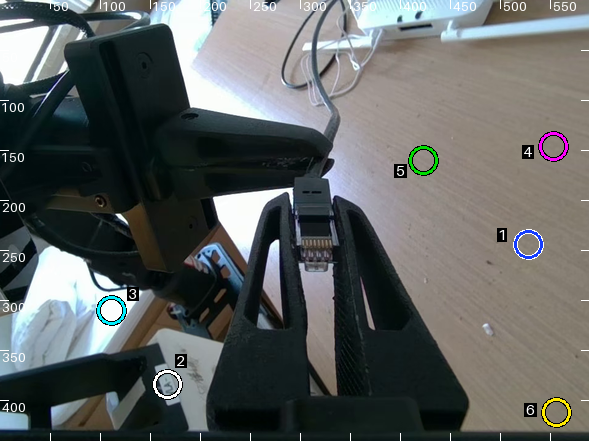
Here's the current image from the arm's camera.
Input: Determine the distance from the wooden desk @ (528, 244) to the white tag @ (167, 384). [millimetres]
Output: 342 millimetres
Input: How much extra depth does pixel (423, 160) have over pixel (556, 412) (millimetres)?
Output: 163 millimetres
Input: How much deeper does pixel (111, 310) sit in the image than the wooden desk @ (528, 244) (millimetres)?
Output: 1145 millimetres
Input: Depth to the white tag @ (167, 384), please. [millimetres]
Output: 308 millimetres
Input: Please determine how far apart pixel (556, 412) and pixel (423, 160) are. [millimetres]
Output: 284 millimetres
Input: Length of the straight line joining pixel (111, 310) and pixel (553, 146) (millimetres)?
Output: 1547 millimetres
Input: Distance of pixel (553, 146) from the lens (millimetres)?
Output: 391 millimetres
